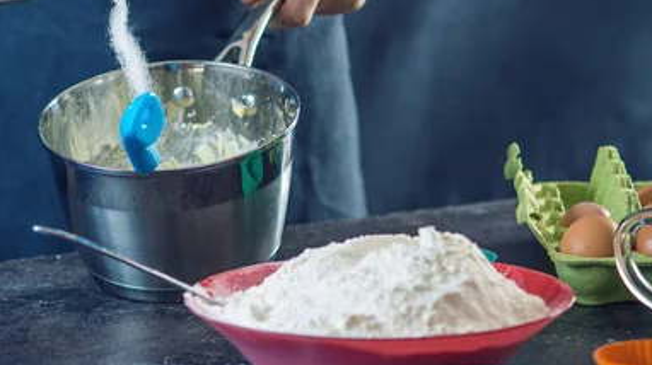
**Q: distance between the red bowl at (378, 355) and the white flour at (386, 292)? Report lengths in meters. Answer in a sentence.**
The distance is about 0.04 metres.

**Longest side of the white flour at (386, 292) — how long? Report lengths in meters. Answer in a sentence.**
That's around 0.19 metres.

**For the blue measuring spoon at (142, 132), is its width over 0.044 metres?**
no

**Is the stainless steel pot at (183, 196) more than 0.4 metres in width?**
no

